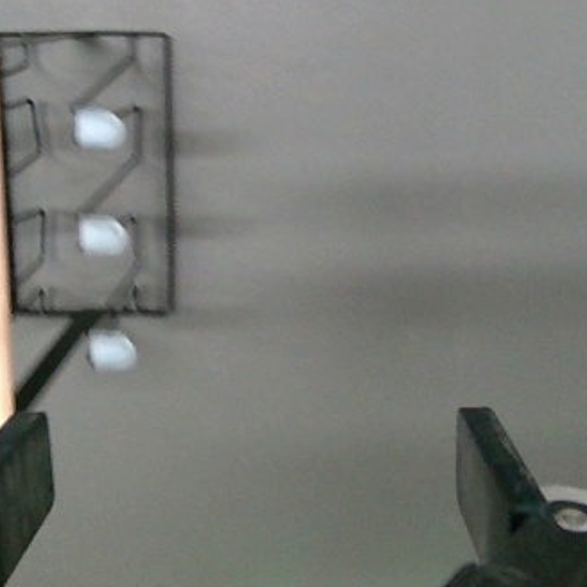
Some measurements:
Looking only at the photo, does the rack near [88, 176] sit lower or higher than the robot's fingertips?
higher
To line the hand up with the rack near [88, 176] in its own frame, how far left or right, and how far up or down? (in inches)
left 6.2 in and up 1.6 in
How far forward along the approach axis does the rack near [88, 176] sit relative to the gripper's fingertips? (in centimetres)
about 38.9 cm
